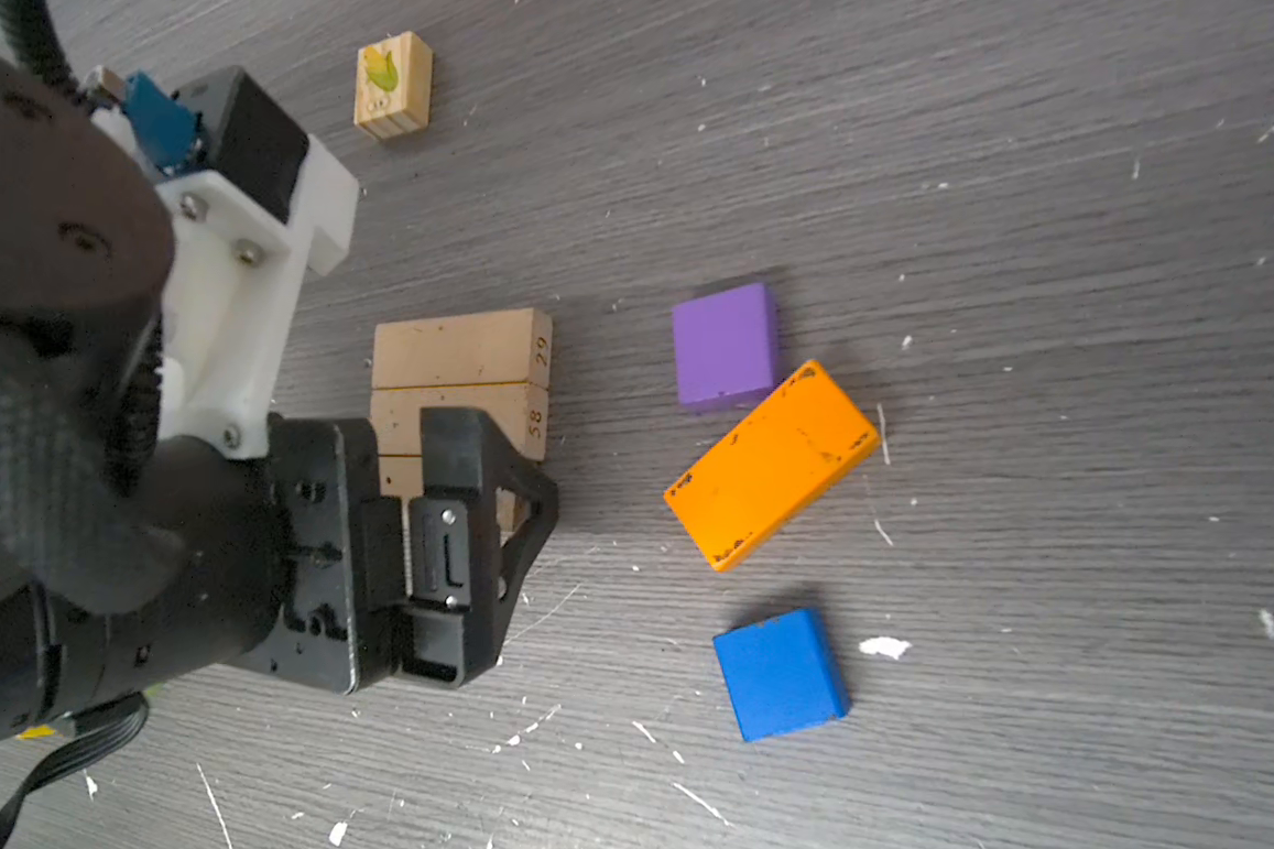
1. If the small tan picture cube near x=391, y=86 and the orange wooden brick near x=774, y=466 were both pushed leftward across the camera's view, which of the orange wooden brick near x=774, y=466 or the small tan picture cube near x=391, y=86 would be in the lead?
the small tan picture cube
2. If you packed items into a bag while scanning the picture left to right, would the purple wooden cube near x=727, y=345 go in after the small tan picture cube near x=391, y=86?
yes
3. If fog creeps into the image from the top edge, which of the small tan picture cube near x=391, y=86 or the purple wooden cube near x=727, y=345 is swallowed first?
the small tan picture cube
